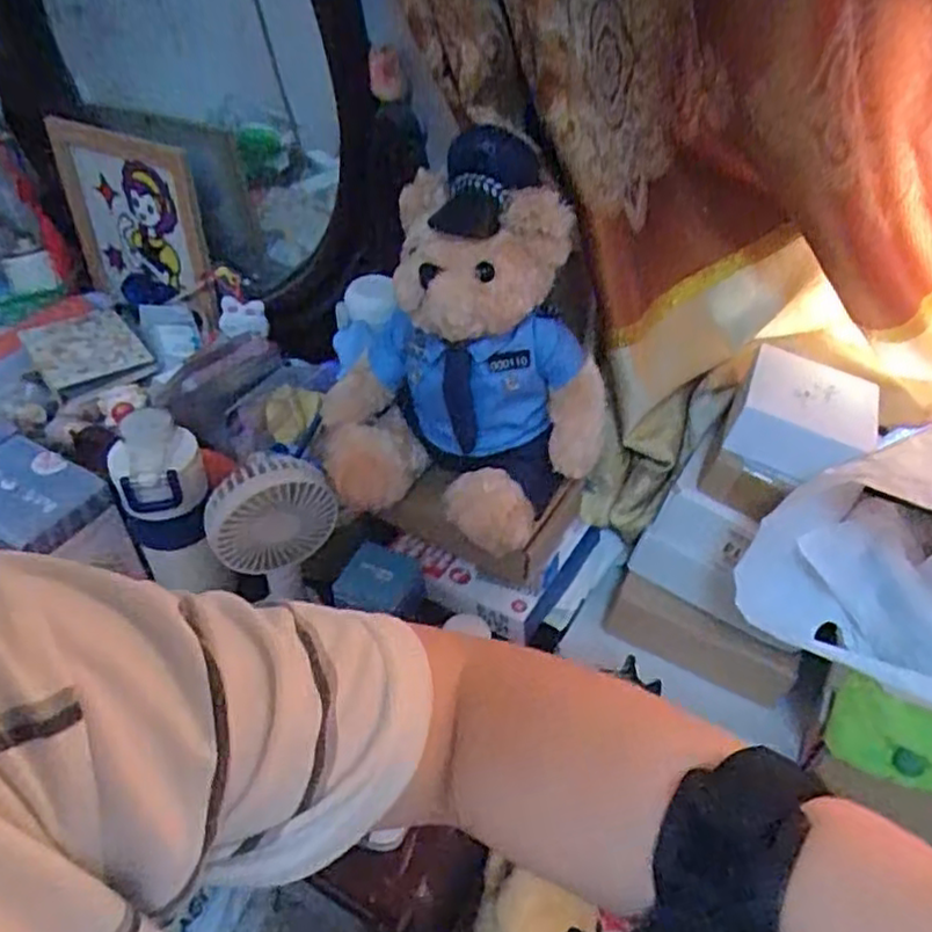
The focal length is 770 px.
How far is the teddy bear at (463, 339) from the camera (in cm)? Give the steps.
Edges: (490, 122), (492, 555)
Physical size ≈ 30.2 cm
Apparent size = √((492 − 490)² + (555 − 122)²) = 433 px
Depth = focal length × physical size ÷ apparent size = 770 × 30.2 ÷ 433 = 53.7 cm
